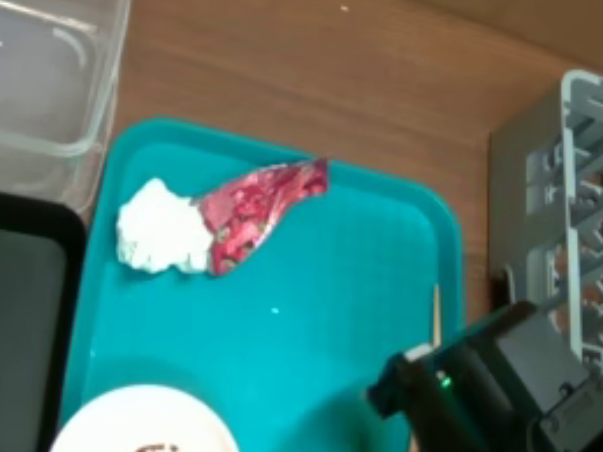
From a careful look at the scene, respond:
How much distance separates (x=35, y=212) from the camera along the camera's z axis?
20.26 inches

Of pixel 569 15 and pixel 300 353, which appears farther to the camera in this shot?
pixel 569 15

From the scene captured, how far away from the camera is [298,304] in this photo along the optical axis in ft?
1.922

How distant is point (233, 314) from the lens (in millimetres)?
564

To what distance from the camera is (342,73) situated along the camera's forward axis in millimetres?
703

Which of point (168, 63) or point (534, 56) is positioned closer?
point (168, 63)

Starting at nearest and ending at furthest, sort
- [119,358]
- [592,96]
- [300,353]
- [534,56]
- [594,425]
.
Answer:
1. [594,425]
2. [119,358]
3. [300,353]
4. [592,96]
5. [534,56]

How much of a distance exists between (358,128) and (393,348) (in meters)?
0.205

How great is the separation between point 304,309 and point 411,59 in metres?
0.295

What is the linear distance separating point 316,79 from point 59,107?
0.229m

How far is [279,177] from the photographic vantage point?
593 mm

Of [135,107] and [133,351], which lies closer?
[133,351]

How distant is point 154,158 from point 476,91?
1.118 ft

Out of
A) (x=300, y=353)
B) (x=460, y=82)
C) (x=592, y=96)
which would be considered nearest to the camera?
(x=300, y=353)

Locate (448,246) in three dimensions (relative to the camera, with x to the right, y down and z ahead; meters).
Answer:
(0.127, 0.019, 0.653)

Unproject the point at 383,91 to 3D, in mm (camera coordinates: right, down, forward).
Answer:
(77, -125, 713)

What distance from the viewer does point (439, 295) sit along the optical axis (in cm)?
63.6

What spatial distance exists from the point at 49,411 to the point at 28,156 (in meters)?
0.162

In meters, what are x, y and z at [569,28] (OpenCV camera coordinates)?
(0.279, -0.205, 0.795)

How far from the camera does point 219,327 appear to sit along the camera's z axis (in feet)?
1.824

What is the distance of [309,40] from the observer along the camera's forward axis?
27.83 inches

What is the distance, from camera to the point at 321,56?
70.2cm

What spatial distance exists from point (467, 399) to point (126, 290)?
0.898 ft
